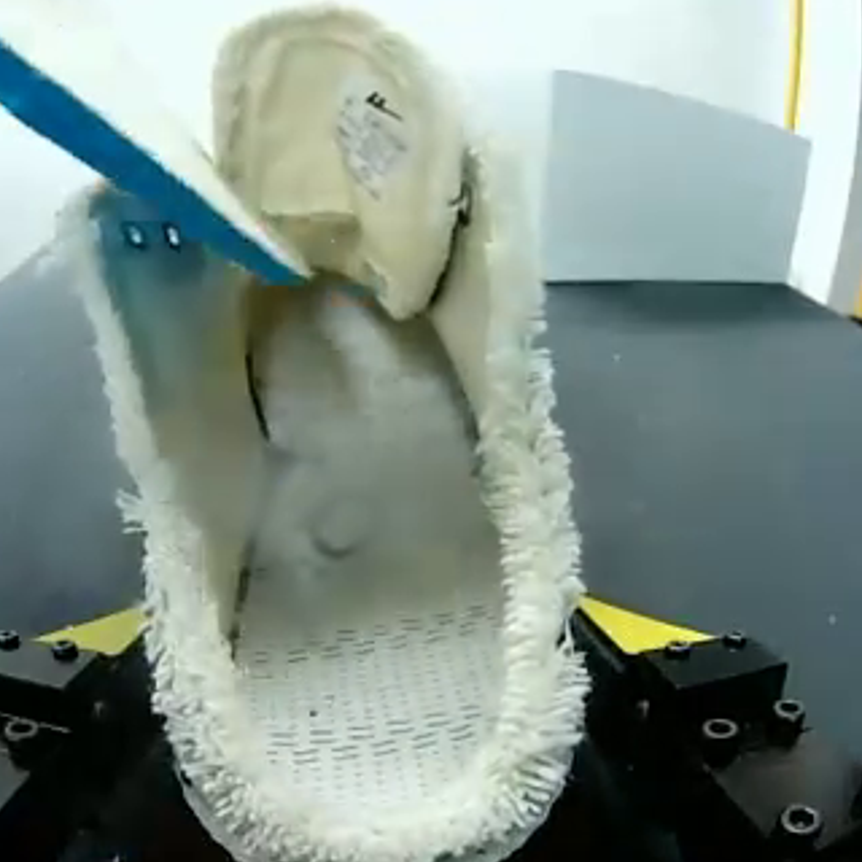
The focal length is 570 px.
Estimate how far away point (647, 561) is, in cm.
14.7
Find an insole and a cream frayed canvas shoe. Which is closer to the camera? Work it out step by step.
Insole: pixel (370, 669), depth ≈ 10.9 cm
Cream frayed canvas shoe: pixel (340, 777), depth ≈ 8.6 cm
Compare the depths: 8.6 < 10.9
Answer: cream frayed canvas shoe
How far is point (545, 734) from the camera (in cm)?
7.8
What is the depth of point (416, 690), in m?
0.10
